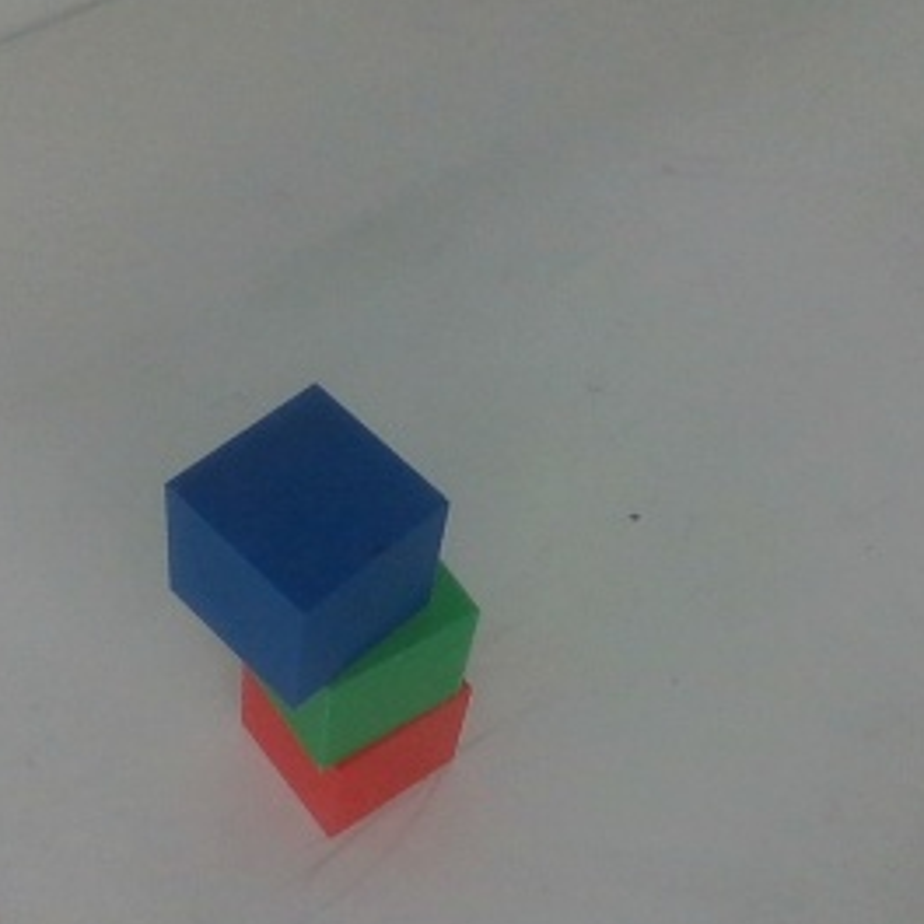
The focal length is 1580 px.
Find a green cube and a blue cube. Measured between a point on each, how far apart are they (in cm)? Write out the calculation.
Green cube: pixel (393, 684), depth ≈ 44.5 cm
Blue cube: pixel (302, 509), depth ≈ 40.2 cm
Offset in the image plane ≈ 5.3 cm
Depth offset = 44.5 - 40.2 = 4.3 cm
Total distance = √(offset in the image plane² + depth offset²) = √(5.3² + 4.3²) = 6.8 cm
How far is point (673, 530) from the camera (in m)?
0.609
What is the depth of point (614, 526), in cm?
60.7
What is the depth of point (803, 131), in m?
0.754
